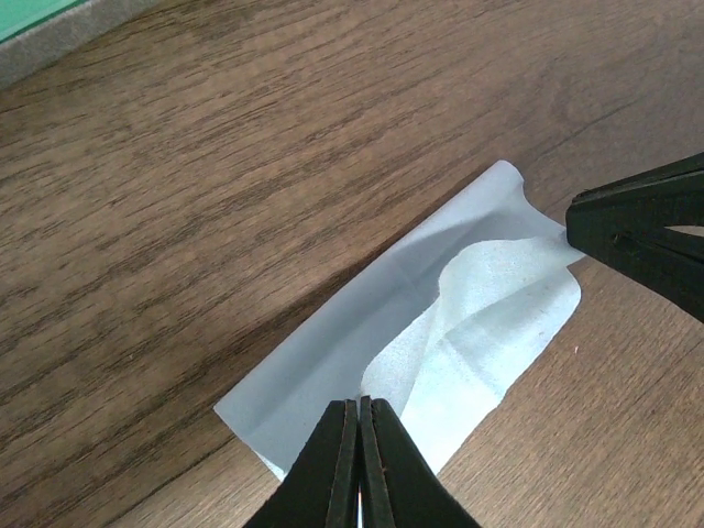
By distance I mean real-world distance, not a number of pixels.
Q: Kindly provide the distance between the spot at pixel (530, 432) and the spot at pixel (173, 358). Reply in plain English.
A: Around 13.2 cm, point to point.
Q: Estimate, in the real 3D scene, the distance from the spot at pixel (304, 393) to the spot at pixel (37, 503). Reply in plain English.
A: Around 7.3 cm.
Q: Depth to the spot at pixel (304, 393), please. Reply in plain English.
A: Depth: 13.3 cm.
